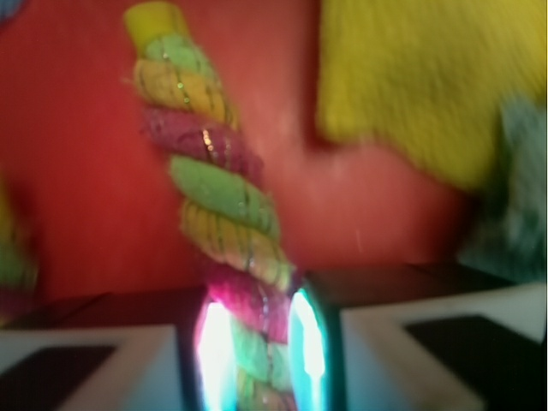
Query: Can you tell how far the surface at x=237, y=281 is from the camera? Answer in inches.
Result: 2.6 inches.
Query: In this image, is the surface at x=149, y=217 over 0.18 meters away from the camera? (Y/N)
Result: N.
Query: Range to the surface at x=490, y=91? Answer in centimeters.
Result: 6.1 centimeters.
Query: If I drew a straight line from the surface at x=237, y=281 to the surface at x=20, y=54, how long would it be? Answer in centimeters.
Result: 9.2 centimeters.
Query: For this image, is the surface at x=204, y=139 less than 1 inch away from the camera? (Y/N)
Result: N.
